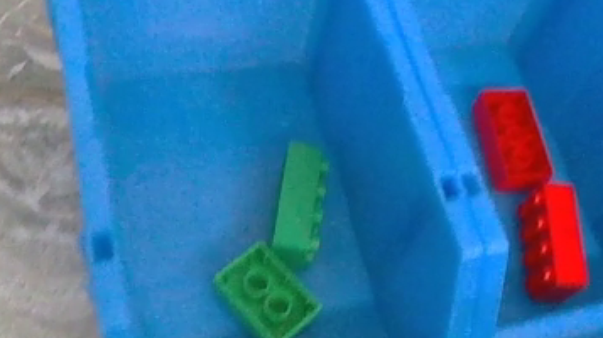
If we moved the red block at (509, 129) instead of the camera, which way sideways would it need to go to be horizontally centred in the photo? left
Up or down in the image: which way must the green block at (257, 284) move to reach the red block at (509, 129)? up
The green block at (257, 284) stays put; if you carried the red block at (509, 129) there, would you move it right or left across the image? left
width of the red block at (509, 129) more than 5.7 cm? No
